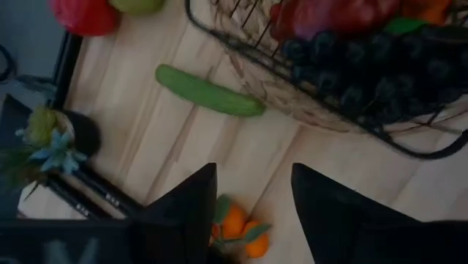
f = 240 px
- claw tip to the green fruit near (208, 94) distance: 8.4 in
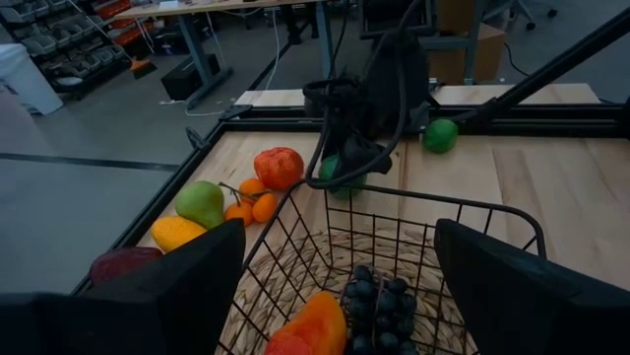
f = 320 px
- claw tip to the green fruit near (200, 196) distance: 15.4 in
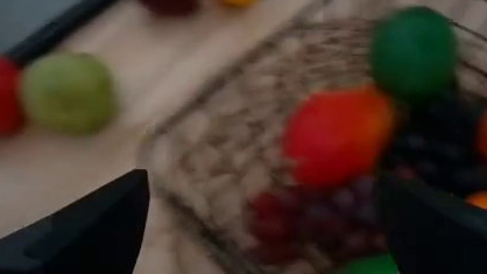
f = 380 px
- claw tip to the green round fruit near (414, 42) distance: 8.7 in
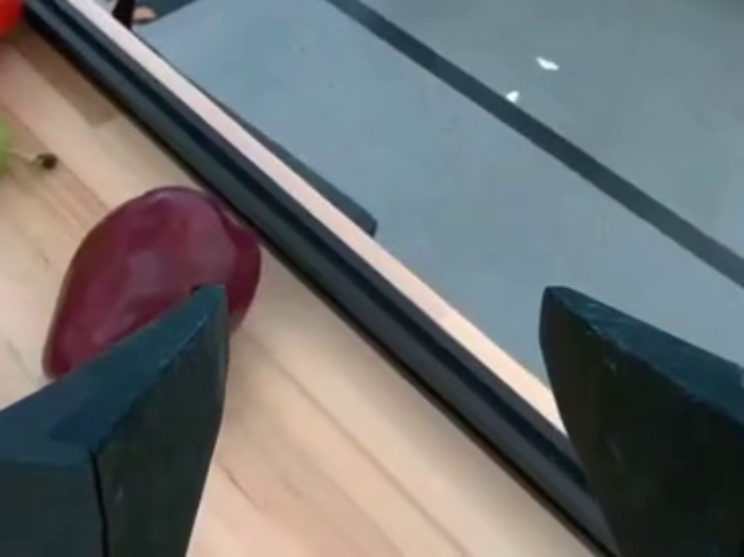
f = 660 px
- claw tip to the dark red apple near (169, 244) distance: 5.4 in
